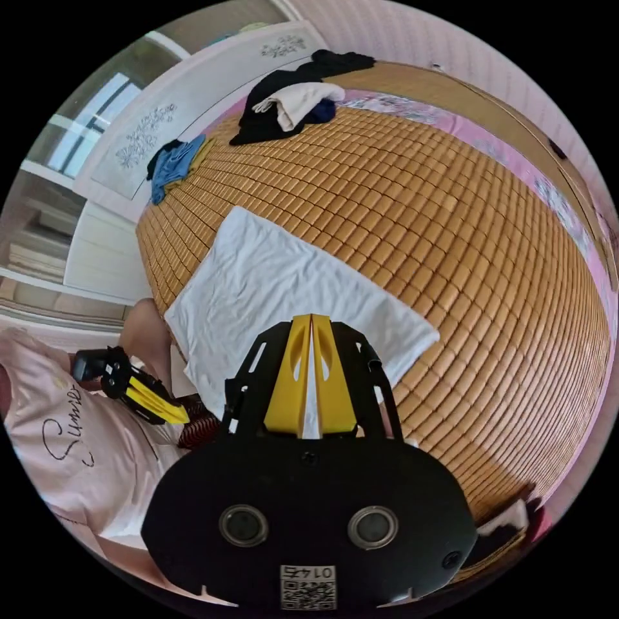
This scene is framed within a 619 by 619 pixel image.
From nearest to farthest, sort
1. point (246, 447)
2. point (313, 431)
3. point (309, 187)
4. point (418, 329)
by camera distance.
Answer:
point (246, 447) < point (418, 329) < point (313, 431) < point (309, 187)

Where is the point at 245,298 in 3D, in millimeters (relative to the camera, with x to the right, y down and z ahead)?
(-111, -32, 293)

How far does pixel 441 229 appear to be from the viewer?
20.7cm

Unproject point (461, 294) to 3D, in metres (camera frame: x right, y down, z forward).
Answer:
(0.203, -0.030, 0.191)

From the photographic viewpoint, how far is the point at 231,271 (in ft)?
1.013

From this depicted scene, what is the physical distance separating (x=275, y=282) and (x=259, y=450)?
0.839 ft

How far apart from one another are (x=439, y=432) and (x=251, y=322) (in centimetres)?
32.7

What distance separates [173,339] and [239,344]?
8.73 inches

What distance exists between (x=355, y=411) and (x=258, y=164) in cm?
50.9

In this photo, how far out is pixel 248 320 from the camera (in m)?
0.287

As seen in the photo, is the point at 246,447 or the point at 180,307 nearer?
the point at 246,447

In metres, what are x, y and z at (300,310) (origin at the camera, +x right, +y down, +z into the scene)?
(-0.015, -0.010, 0.260)

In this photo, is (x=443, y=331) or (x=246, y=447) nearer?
(x=246, y=447)

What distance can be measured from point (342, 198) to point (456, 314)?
250 millimetres

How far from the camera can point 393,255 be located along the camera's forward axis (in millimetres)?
229

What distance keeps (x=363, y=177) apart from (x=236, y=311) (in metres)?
0.325

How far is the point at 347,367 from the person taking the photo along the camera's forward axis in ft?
0.259

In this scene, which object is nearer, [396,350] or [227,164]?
[396,350]

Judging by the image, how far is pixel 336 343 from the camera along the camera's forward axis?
9.2cm

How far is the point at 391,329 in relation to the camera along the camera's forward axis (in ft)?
0.682

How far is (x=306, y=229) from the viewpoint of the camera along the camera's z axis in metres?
0.276

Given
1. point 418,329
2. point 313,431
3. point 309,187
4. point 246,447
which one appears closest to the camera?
point 246,447

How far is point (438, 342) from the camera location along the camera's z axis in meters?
0.196
